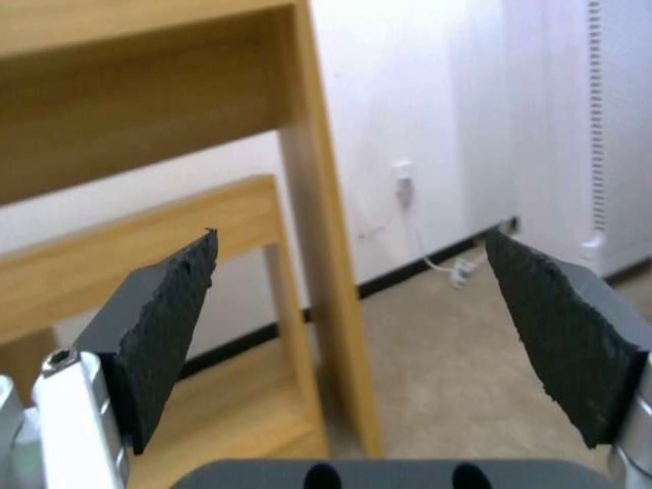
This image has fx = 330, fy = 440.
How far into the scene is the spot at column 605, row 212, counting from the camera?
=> 93.6 centimetres
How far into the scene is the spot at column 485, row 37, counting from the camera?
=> 144.9 centimetres
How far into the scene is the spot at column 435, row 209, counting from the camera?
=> 147.7 centimetres
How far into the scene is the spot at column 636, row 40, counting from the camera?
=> 88.5 centimetres
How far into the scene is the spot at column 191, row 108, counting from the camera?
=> 77.5 centimetres
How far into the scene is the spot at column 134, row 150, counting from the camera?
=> 75.6 centimetres
